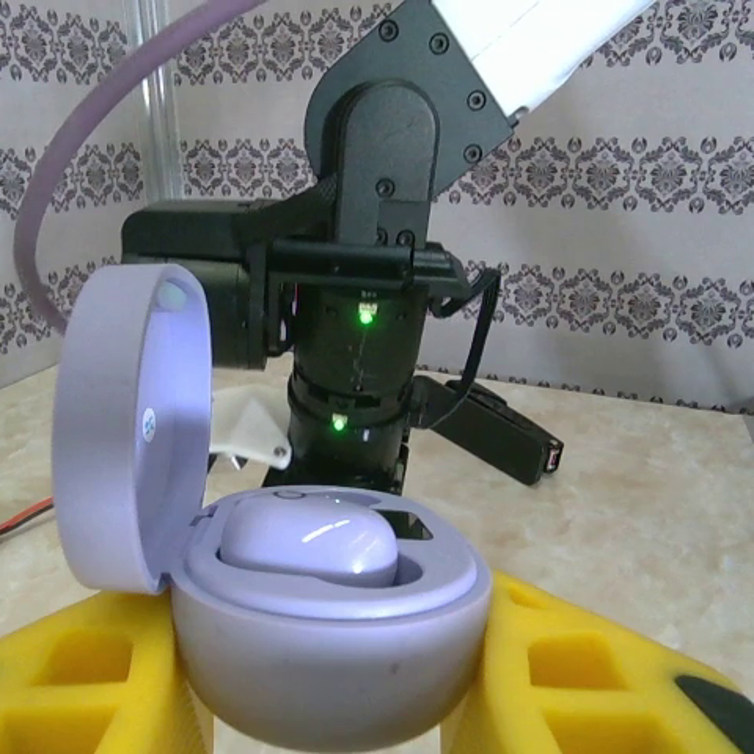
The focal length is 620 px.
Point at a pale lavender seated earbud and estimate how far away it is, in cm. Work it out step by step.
Location: (310, 542)
Edge pixels: (224, 523), (396, 551)
Size in the image = √((396 - 224)² + (551 - 523)²) = 174 px
Physical size ≈ 2.3 cm
Distance = focal length · physical size / size in the image = 620 · 2.3 / 174 = 8.2 cm
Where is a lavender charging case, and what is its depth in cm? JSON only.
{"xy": [325, 621], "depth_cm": 6.7}
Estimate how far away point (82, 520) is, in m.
0.067
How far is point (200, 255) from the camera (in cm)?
24.4
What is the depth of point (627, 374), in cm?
67.6
